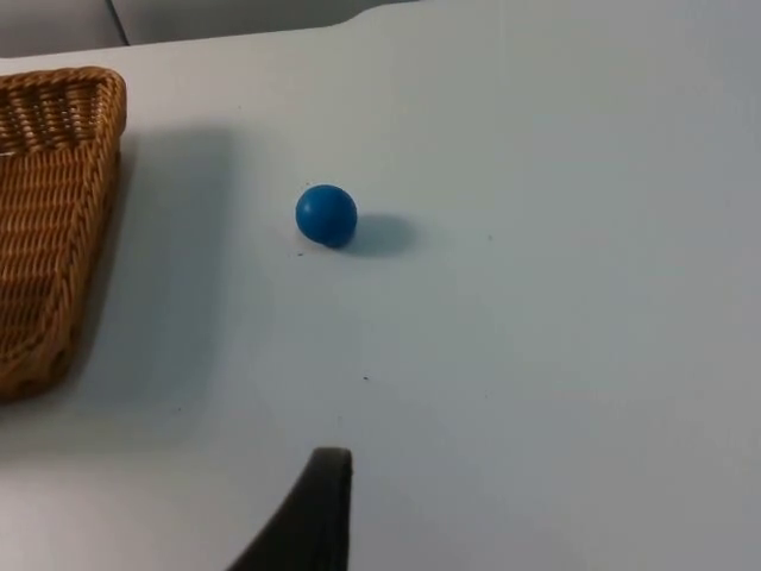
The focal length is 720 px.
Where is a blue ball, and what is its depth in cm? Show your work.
Position in the image: (326, 208)
Edges: (298, 200), (355, 229)
Size in the image = √((355 − 298)² + (229 − 200)²) = 64 px
Real size ≈ 4.4 cm
Depth = focal length × real size ÷ size in the image = 720 × 4.4 ÷ 64 = 49.5 cm
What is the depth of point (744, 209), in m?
0.512
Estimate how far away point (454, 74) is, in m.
0.653
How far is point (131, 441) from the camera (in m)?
0.440
